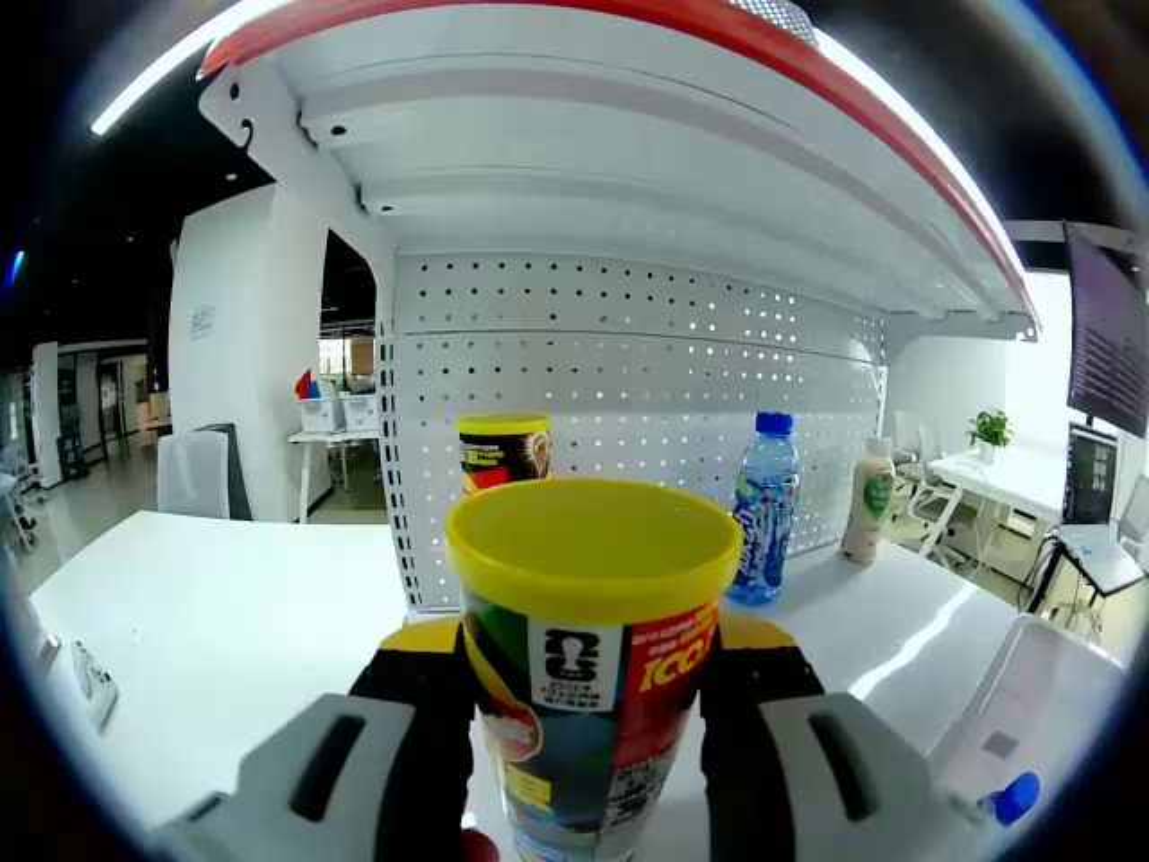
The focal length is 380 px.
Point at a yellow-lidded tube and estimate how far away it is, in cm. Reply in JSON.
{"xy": [503, 448], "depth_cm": 24.3}
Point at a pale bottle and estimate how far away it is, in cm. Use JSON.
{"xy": [871, 503], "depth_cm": 39.2}
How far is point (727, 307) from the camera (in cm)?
38.7
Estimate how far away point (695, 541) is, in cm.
7.8
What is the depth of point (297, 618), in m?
0.46
